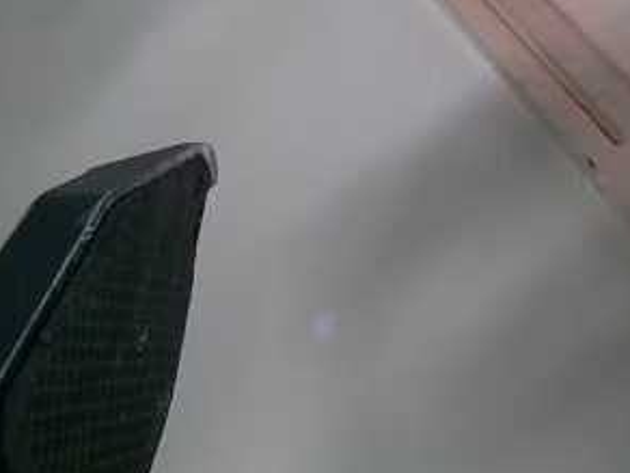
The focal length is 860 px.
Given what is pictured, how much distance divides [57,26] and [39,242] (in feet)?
0.604

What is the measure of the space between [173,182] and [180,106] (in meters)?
0.127

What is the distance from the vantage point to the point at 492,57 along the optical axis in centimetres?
18.7

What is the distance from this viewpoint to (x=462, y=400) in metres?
0.161

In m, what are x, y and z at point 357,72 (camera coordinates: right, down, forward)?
(0.010, -0.039, 0.200)

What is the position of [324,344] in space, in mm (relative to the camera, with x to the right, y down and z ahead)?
(2, 21, 176)

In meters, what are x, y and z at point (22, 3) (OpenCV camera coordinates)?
(-0.083, -0.067, 0.250)

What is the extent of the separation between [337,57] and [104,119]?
0.062 metres

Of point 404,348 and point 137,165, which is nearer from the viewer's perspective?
point 137,165

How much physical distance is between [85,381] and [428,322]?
106 millimetres

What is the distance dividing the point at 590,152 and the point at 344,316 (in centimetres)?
6.1

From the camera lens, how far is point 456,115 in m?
0.186

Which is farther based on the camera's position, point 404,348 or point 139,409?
point 404,348

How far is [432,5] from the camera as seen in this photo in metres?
0.199

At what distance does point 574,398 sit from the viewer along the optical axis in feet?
0.501

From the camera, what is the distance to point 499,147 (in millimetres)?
179

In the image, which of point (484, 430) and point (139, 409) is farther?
point (484, 430)

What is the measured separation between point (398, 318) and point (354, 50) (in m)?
0.069

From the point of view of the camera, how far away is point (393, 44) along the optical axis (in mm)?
199

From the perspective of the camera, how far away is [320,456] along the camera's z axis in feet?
0.540

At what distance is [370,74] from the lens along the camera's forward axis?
199 mm
